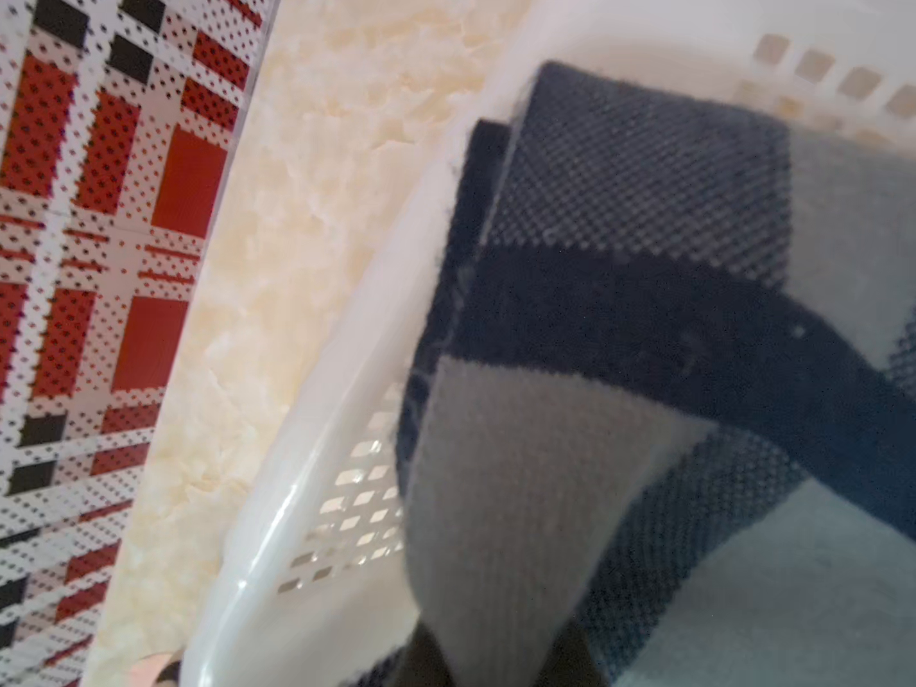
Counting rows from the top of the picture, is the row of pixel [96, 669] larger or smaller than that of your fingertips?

larger

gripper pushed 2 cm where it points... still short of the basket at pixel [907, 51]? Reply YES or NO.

YES

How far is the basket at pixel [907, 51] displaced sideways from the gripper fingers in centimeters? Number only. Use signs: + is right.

+8.4

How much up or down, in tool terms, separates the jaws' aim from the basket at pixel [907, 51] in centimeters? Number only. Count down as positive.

-9.6

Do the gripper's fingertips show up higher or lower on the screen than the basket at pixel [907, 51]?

lower

